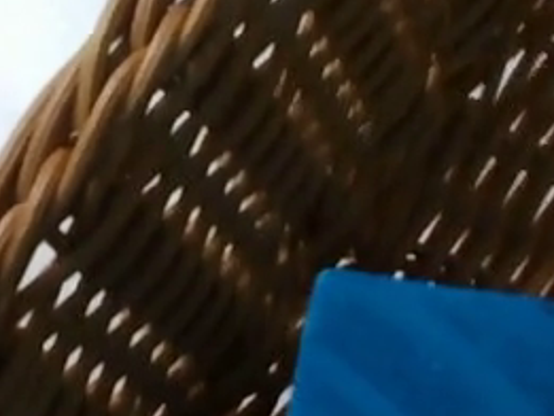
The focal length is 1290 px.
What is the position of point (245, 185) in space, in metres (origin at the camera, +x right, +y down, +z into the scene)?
(-0.005, -0.003, 0.201)

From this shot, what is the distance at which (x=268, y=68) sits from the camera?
0.192 meters

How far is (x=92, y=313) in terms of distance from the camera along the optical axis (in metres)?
0.182

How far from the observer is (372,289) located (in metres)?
0.156

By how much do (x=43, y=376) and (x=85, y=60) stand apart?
0.044 meters

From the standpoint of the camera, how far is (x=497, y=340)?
5.86 inches

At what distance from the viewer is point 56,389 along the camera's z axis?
181 millimetres

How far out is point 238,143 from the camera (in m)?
0.194

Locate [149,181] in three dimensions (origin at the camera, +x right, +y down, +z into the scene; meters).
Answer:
(-0.018, -0.004, 0.180)

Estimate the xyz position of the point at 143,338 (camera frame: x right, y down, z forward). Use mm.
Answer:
(-20, 20, 195)

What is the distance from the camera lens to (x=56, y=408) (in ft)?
0.600

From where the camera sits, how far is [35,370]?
176 mm

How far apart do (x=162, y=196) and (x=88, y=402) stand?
0.033 metres

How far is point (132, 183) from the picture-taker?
175 mm
